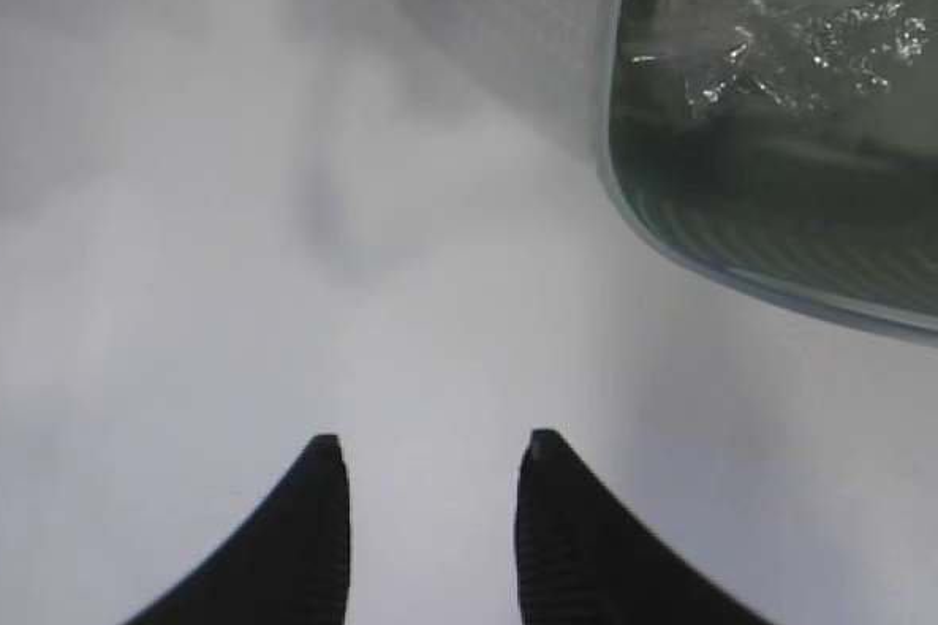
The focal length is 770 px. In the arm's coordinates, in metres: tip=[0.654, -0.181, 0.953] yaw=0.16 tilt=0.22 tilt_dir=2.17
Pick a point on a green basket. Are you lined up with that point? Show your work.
Green basket: at (748, 227)
Going straight down, the gripper lands at: (461, 264)
Error right in the picture ≈ 0.093 m
Error up in the picture ≈ 0.015 m
Picture right, in the arm's axes = (cos(yaw), sin(yaw)) = (cos(0.16), sin(0.16)) = (0.987, 0.159)
Picture up, in the arm's axes = (-sin(yaw), cos(yaw)) = (-0.159, 0.987)
Move = error right * picture right + error up * picture up = 0.093 * (0.987, 0.159) + 0.015 * (-0.159, 0.987) = (0.089, 0.030) m
Target = tip + move = (0.654, -0.181) + (0.089, 0.030) = (0.743, -0.151) m
Distance to move = sqrt(0.089^2 + 0.030^2) = 0.094 m
Lined up (within 0.02 m)? 0.094 >= 0.02, so no
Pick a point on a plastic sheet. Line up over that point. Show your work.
Plastic sheet: at (780, 37)
Going straight down, the gripper lands at: (461, 264)
Error right in the picture ≈ 0.092 m
Error up in the picture ≈ 0.073 m
Picture right, in the arm's axes = (cos(yaw), sin(yaw)) = (cos(0.16), sin(0.16)) = (0.987, 0.159)
Picture up, in the arm's axes = (-sin(yaw), cos(yaw)) = (-0.159, 0.987)
Move = error right * picture right + error up * picture up = 0.092 * (0.987, 0.159) + 0.073 * (-0.159, 0.987) = (0.079, 0.087) m
Target = tip + move = (0.654, -0.181) + (0.079, 0.087) = (0.733, -0.094) m
Distance to move = sqrt(0.079^2 + 0.087^2) = 0.118 m
Lined up to begin with (within 0.02 m)? 0.118 >= 0.02, so no
